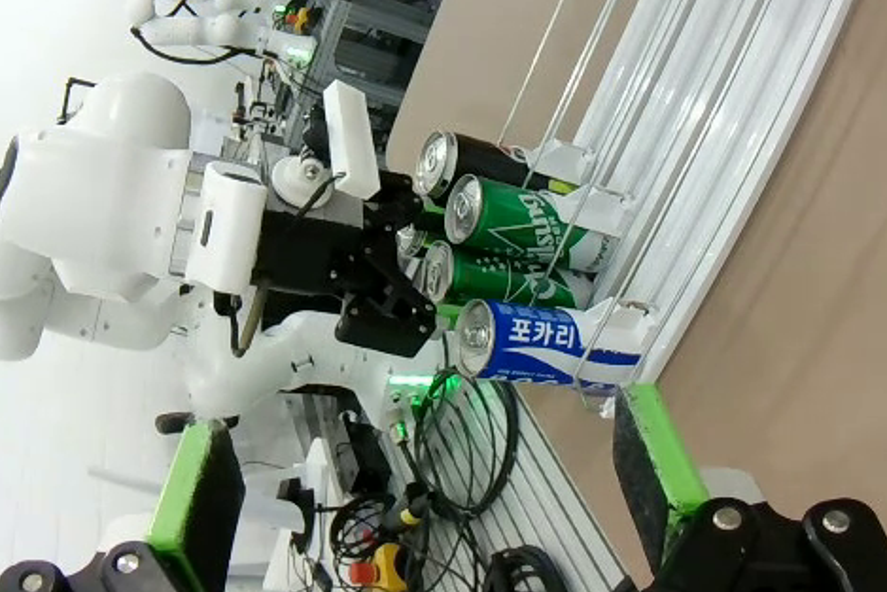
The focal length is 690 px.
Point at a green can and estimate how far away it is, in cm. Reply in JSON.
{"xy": [513, 222], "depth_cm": 49.1}
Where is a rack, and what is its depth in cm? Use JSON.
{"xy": [734, 17], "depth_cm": 47.3}
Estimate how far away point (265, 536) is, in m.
1.530
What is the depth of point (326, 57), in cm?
240.2
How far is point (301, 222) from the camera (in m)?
0.417
